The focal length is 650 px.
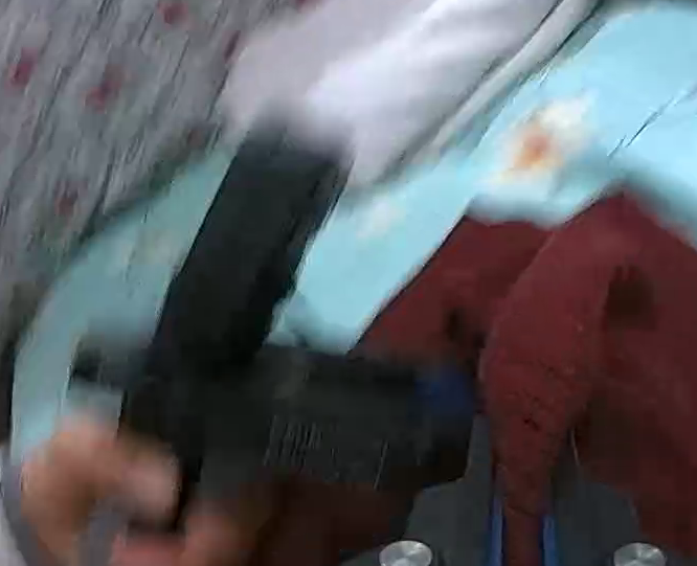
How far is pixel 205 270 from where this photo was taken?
0.614ft

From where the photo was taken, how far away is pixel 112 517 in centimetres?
21.9

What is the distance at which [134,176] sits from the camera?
662 millimetres

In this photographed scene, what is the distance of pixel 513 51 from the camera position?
20.79 inches

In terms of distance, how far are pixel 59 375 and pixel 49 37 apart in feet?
0.997

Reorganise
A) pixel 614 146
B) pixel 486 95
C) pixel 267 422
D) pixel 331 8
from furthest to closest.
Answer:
pixel 331 8, pixel 486 95, pixel 614 146, pixel 267 422

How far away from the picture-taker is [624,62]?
45.0cm

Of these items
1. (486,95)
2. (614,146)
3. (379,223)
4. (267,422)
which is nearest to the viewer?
(267,422)

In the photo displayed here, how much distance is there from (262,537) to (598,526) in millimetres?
170

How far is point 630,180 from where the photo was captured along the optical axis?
14.55 inches

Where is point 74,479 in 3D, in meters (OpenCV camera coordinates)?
(-0.105, 0.071, 0.217)

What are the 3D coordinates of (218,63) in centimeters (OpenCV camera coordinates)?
(-15.3, -23.7, 67.5)

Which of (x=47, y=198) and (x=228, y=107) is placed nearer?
(x=47, y=198)

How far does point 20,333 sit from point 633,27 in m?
0.679

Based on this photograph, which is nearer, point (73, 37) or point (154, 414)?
point (154, 414)

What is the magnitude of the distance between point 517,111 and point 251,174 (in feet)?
1.200

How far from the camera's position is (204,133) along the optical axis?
27.75 inches

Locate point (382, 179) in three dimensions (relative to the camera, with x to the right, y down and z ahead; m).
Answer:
(0.027, -0.084, 0.519)

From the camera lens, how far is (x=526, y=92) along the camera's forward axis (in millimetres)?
503

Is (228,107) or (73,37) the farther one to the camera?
(228,107)

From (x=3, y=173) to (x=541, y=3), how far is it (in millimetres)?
530

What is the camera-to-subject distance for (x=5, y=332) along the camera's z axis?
625 mm

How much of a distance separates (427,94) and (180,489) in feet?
1.298
